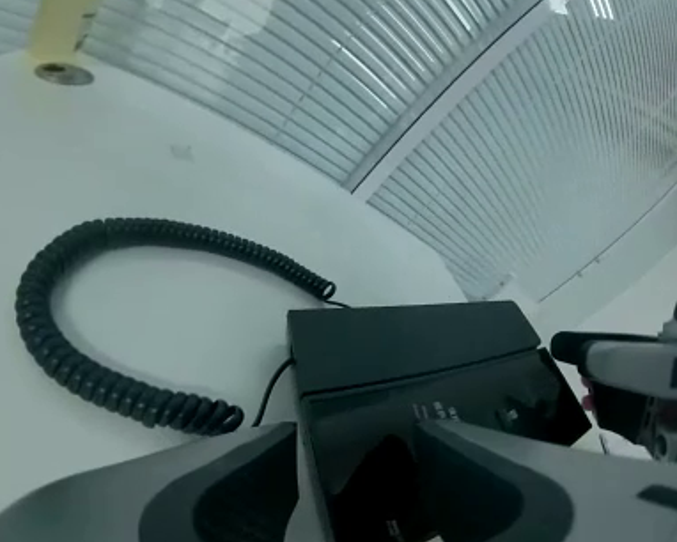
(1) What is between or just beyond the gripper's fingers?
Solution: A black desk phone
(2) Distance of the phone at (415, 356) from the lens?
Solution: 119 mm
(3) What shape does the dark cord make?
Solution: The cord is tightly coiled like a spring and bends round in a big open loop.
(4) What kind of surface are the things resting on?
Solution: A smooth white tabletop
